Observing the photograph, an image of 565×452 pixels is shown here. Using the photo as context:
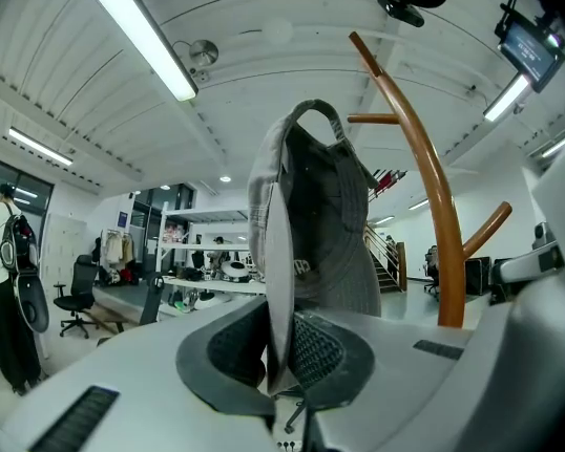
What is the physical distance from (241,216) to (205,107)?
4.592 feet

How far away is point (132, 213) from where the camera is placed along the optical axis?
3.834m

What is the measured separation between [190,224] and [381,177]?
584.0 cm

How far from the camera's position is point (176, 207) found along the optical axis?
5767 millimetres

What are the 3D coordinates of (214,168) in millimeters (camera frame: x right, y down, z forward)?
(-1149, -993, 2466)

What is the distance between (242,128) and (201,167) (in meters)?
1.143

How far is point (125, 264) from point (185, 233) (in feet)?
10.835

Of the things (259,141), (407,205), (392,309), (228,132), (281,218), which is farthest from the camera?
(407,205)

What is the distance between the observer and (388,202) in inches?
194.09

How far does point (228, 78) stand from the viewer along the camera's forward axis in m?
1.084

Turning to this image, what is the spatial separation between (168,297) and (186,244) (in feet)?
2.548

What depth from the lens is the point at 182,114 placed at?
1.213 meters

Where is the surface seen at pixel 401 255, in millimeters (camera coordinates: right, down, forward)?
(3276, 818, 3852)

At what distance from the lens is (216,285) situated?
1.589m

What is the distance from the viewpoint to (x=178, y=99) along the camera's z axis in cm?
89.9

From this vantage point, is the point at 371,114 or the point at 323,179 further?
the point at 371,114

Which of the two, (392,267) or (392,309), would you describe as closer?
(392,309)

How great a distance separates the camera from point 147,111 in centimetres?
120.2

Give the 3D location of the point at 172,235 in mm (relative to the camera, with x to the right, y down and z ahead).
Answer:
(-1362, 128, 1715)

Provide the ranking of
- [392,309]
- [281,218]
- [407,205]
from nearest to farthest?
[281,218] < [392,309] < [407,205]

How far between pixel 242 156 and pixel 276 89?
128.4cm

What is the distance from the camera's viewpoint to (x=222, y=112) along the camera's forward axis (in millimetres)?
1495

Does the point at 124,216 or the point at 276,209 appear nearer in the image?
the point at 276,209
